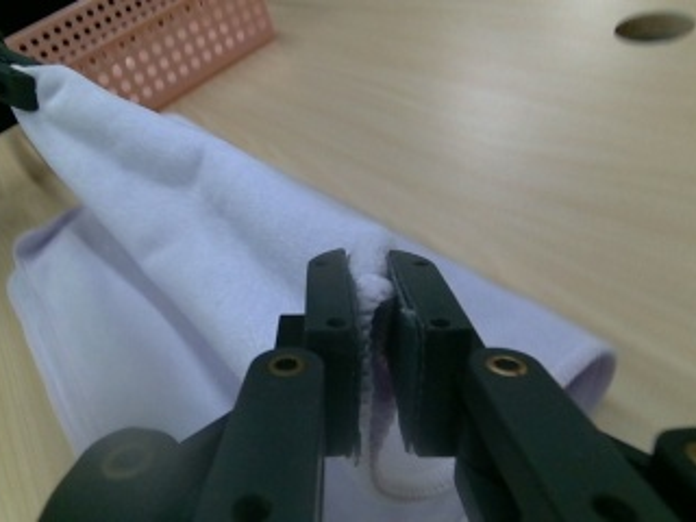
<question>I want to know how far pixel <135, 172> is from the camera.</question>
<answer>0.232m</answer>
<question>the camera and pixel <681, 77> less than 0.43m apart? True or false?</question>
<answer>true</answer>
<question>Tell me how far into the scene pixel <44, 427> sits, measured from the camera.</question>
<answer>0.245m</answer>
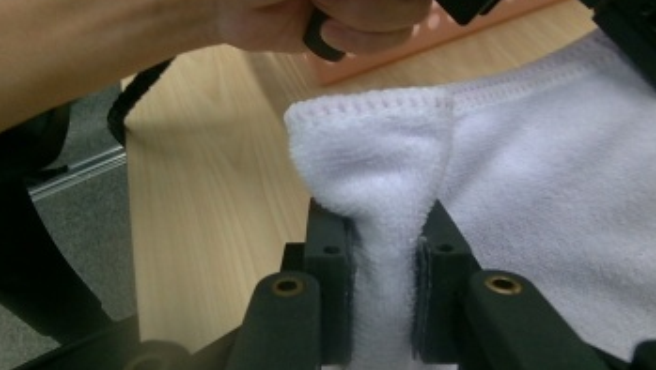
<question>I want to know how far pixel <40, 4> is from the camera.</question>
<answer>0.168m</answer>
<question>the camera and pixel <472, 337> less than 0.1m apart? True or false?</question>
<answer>true</answer>
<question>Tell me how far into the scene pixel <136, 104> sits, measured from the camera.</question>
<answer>0.318m</answer>
